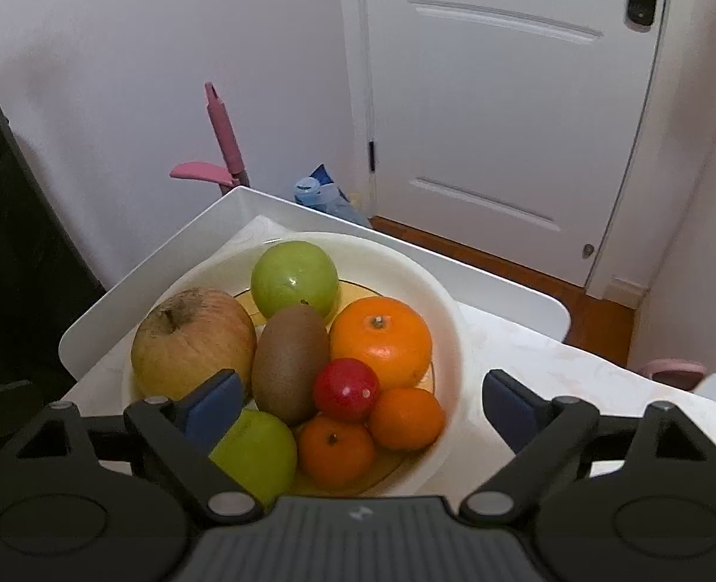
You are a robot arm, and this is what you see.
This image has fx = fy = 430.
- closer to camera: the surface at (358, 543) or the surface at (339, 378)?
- the surface at (358, 543)
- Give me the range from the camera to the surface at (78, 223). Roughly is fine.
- 657 mm
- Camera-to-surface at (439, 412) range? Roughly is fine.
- 205 mm
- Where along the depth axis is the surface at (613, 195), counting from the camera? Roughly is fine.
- 998 mm
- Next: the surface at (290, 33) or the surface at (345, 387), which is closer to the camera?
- the surface at (345, 387)
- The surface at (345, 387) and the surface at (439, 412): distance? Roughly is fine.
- 48 mm
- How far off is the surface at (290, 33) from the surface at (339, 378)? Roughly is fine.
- 983 mm
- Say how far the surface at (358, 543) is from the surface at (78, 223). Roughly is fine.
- 795 mm
